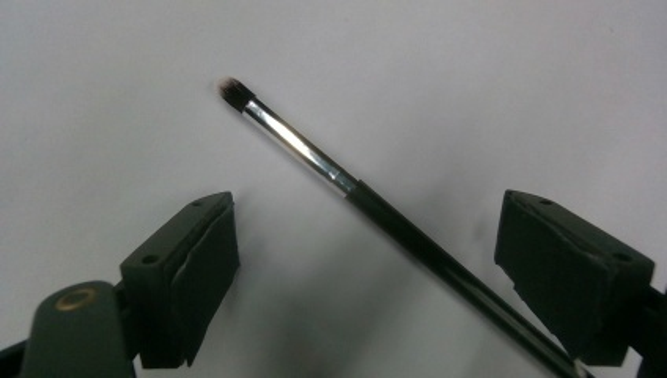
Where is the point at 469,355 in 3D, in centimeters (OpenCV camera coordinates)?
(4.4, 5.4, 11.0)

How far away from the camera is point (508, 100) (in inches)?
4.90

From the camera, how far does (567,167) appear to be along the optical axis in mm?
124

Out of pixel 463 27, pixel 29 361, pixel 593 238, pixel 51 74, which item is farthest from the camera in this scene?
pixel 463 27

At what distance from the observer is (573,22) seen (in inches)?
5.25

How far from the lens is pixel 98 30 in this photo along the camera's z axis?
0.11 meters

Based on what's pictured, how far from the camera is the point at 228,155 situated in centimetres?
10.8

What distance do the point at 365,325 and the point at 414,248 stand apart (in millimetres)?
29

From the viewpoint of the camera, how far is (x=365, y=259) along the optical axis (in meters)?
0.11

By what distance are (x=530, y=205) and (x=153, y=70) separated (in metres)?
0.12

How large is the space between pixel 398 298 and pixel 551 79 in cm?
10.0

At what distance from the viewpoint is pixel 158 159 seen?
0.345 ft

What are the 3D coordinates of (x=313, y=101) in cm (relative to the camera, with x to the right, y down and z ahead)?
(-0.7, -2.9, 11.4)

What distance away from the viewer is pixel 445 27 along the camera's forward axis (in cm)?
12.5

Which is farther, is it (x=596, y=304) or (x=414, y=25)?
(x=414, y=25)

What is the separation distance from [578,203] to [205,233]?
0.13 meters

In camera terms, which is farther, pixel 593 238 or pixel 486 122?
pixel 486 122

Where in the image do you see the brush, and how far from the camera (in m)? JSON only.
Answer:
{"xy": [378, 208], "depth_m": 0.109}
